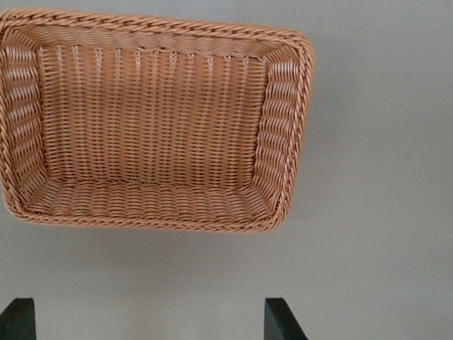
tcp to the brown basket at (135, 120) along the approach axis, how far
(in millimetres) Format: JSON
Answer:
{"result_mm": 331}
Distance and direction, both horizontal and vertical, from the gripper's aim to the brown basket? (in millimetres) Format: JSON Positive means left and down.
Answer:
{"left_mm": 40, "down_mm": -82}
